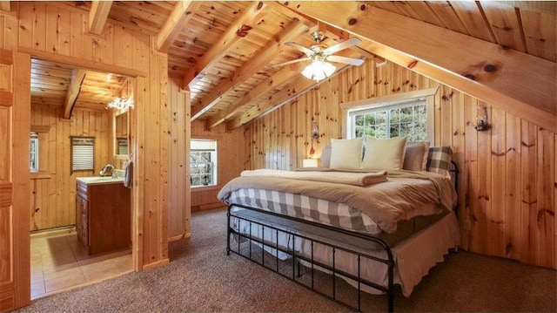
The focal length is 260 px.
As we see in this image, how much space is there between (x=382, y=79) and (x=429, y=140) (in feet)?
3.59

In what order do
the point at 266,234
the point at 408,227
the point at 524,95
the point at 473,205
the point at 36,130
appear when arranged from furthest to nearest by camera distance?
the point at 36,130 > the point at 473,205 > the point at 266,234 > the point at 408,227 > the point at 524,95

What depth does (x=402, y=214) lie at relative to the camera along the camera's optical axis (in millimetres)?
1761

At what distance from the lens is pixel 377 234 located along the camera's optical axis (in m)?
1.79

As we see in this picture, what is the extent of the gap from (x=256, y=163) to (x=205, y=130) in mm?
1329

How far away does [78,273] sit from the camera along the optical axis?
2.61 m

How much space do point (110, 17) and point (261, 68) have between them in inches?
69.3

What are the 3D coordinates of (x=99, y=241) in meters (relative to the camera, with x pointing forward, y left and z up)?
(3.14, 2.16, -1.03)

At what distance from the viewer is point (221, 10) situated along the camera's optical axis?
8.77 feet

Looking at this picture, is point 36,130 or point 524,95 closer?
point 524,95

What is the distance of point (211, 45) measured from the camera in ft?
10.5

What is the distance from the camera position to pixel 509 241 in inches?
112

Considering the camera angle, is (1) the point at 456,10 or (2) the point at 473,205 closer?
(1) the point at 456,10

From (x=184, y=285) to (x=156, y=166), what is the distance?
119 cm

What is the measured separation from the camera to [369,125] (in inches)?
161

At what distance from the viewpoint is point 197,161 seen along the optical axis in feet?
18.7

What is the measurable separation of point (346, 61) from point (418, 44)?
131 cm

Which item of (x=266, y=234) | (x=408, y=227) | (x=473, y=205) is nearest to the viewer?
(x=408, y=227)

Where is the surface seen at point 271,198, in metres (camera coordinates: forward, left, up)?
(2.40, 0.07, -0.39)

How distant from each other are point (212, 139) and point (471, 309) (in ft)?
16.4

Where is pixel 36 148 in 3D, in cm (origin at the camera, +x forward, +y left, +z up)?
(400, 371, 12)

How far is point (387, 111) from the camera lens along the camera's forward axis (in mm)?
3898

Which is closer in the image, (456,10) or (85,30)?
(456,10)
